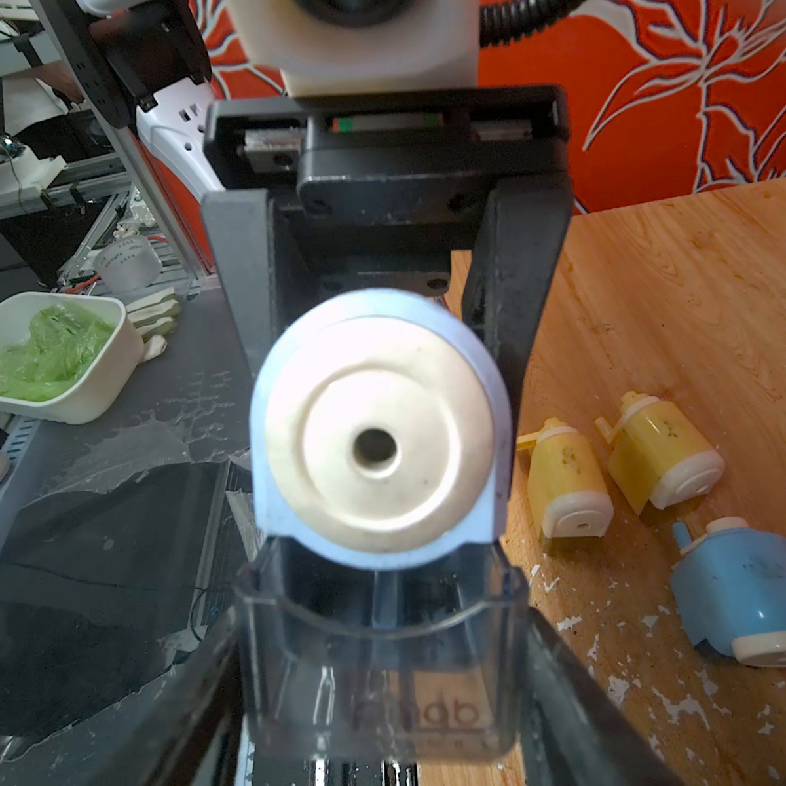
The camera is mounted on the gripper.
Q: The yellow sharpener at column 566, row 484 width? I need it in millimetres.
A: around 56 millimetres
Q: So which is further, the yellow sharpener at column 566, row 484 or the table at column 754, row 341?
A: the table
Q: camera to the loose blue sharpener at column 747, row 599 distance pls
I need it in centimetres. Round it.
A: around 27 centimetres
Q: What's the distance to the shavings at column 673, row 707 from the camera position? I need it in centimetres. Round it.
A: around 30 centimetres
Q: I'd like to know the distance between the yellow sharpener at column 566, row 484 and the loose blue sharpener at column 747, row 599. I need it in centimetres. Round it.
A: around 12 centimetres
